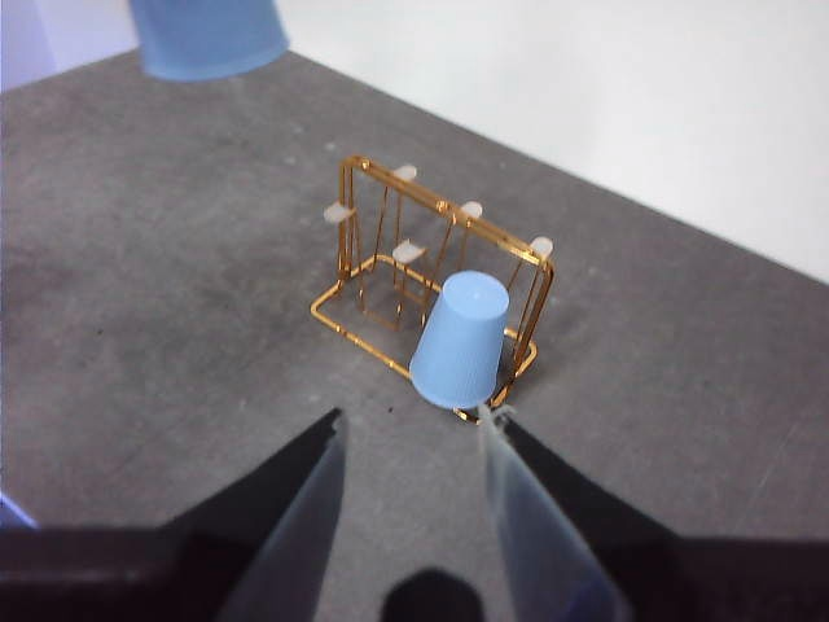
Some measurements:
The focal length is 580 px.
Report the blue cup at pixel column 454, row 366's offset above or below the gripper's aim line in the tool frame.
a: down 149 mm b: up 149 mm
a
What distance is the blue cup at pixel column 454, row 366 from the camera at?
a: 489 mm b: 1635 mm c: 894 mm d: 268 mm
a
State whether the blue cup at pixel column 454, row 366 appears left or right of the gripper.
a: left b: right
b
